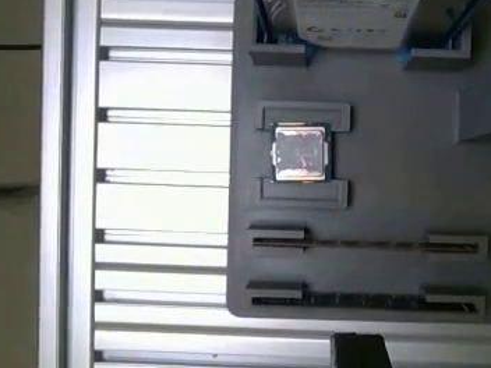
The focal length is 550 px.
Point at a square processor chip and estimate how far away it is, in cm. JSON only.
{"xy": [300, 154], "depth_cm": 33.5}
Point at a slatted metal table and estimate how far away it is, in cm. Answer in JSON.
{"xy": [152, 43], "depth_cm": 35.2}
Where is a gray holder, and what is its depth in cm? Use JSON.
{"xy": [430, 169], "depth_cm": 34.6}
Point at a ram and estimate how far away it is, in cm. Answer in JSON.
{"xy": [367, 300], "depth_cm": 34.9}
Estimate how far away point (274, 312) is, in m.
0.349
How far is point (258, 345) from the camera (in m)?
0.360
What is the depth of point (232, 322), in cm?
36.0
